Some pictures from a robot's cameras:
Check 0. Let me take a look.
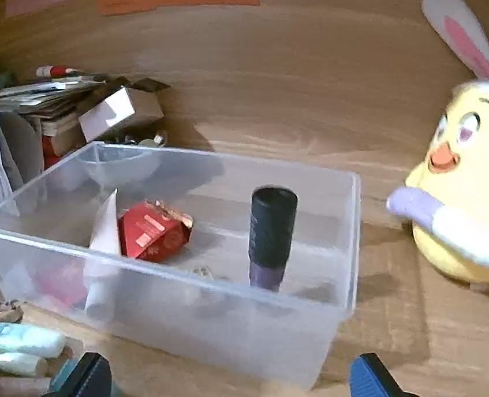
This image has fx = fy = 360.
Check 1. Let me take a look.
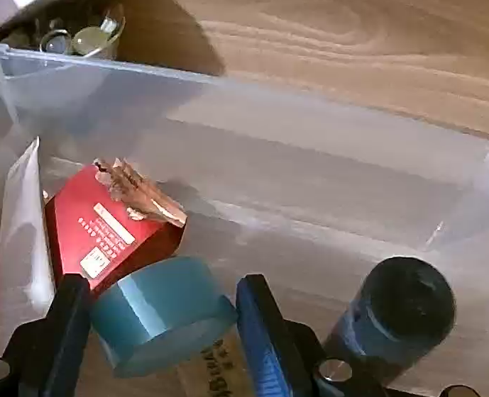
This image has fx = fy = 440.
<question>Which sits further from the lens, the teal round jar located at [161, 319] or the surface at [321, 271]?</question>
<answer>the surface at [321, 271]</answer>
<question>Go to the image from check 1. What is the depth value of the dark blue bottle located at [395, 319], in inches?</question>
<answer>approx. 3.8 inches</answer>
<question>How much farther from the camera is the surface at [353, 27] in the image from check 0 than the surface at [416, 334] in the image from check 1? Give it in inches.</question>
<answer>9.3 inches</answer>
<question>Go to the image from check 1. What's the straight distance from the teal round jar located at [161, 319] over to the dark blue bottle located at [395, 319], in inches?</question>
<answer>approx. 2.2 inches</answer>
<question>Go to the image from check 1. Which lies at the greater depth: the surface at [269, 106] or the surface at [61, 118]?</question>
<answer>the surface at [61, 118]</answer>
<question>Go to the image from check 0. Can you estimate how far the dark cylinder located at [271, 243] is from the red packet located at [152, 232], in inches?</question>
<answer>approx. 4.8 inches</answer>
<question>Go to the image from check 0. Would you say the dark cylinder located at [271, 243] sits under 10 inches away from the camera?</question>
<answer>yes</answer>
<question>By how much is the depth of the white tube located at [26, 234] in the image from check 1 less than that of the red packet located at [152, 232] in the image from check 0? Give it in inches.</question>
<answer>4.1 inches</answer>
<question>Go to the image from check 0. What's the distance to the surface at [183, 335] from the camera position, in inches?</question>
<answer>approx. 7.6 inches</answer>
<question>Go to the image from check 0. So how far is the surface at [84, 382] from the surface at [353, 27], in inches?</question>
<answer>approx. 14.7 inches</answer>
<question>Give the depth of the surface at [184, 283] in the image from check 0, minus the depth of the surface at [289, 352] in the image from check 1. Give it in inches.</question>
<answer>3.2 inches</answer>
